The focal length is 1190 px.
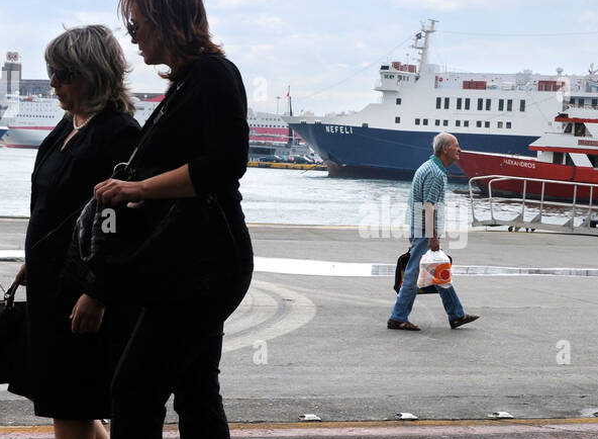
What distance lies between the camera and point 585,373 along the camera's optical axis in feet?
27.7

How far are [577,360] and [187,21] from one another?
19.9 feet

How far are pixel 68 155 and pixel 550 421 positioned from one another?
3.70 metres

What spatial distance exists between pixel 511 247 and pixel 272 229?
4600mm

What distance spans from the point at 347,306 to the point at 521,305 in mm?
1965

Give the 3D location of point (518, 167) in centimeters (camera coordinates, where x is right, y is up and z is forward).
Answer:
(1088, 259, 5835)

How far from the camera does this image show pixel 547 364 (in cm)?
885

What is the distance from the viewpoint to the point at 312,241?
2070 centimetres

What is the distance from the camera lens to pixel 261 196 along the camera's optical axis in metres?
72.3

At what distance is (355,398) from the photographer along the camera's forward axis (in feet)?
24.0

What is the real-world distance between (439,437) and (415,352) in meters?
3.05

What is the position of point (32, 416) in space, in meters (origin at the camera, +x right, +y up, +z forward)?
(-1.45, -1.08, 6.66)

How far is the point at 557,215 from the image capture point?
52.5 meters

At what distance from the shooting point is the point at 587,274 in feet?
55.1

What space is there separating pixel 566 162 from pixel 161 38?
55.9 meters

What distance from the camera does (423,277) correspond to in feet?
34.6

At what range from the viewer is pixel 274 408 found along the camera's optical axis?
22.8 feet

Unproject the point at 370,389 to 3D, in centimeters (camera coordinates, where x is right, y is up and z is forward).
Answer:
(46, -110, 761)
